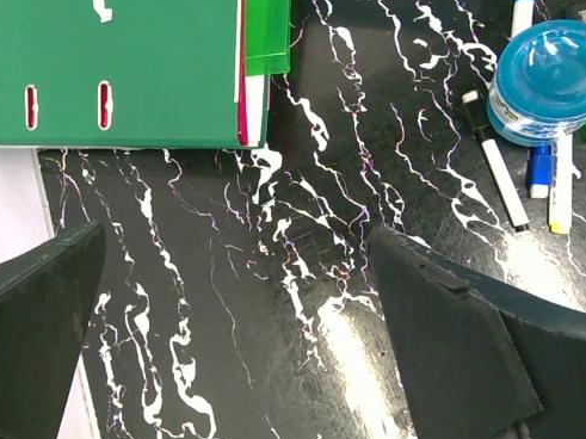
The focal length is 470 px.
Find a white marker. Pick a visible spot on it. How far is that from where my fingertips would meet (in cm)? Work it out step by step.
Where the fingertips would meet: at (236, 234), depth ≈ 14.9 cm
White marker: at (483, 133), depth ≈ 35.7 cm
Ahead = object depth - fingertip depth = 35.7 - 14.9 = 20.8 cm
Right of the fingertips ≈ 18.8 cm
Down from the fingertips ≈ -5.1 cm
Distance = √(ahead² + right² + down²) = √(20.8² + 18.8² + (-5.1)²) = 28.5 cm
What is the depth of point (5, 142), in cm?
43.3
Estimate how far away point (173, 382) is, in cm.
40.6
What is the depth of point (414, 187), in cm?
37.1
